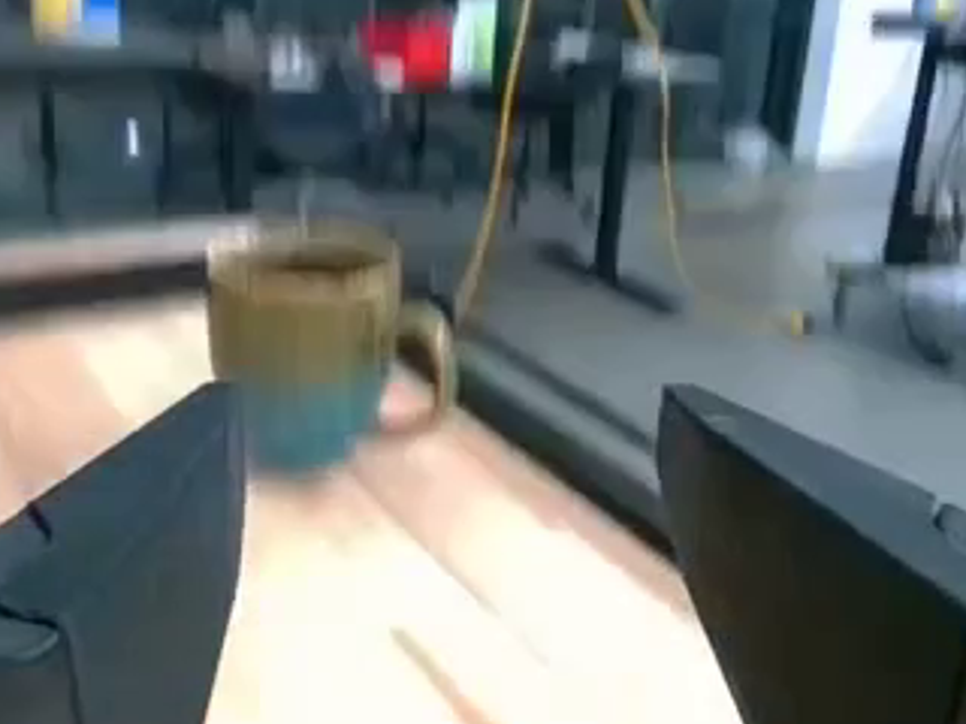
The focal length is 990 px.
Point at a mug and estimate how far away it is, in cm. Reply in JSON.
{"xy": [321, 345], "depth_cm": 47.5}
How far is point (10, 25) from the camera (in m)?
1.22
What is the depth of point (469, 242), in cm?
369.9
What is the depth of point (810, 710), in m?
0.08
